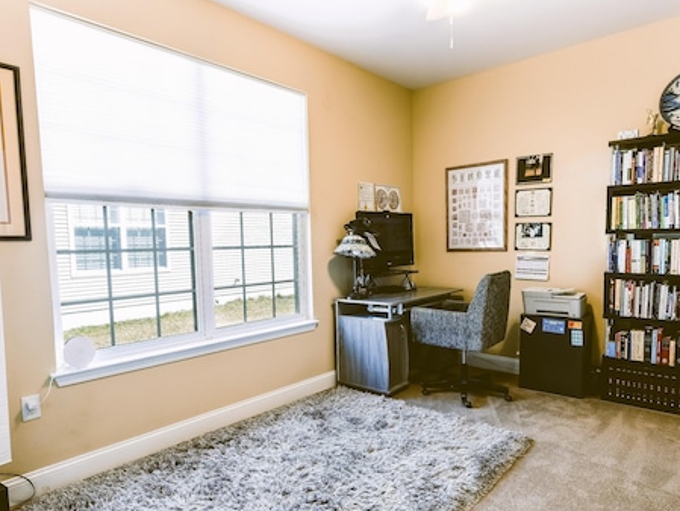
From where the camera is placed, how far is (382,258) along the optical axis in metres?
3.87

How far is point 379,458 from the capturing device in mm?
2337

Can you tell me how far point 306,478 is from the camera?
2.14 meters

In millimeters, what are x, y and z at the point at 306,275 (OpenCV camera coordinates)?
(-253, 156, 3475)

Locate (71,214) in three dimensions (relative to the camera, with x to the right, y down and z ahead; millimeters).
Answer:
(-1357, -203, 2338)

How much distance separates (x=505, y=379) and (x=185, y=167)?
9.75ft

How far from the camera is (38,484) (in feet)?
6.81

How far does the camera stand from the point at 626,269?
3.12 meters

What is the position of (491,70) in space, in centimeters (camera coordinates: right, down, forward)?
(130, -158, 400)

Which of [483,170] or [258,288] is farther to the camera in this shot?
[483,170]

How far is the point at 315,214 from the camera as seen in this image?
11.5 feet

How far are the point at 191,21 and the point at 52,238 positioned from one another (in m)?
1.48

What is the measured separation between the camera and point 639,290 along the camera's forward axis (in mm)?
3060

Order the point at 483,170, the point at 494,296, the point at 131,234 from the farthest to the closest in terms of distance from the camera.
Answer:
the point at 483,170 → the point at 494,296 → the point at 131,234

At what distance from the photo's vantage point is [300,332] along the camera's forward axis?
337 cm

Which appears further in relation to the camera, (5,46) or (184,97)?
(184,97)

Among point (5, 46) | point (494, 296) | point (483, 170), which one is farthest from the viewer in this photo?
point (483, 170)

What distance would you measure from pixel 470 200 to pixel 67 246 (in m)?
3.16

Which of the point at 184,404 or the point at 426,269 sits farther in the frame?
the point at 426,269

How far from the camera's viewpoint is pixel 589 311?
346 centimetres

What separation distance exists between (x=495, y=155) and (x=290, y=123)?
183cm

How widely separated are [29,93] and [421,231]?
3.28 metres

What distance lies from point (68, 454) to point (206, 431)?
75 cm
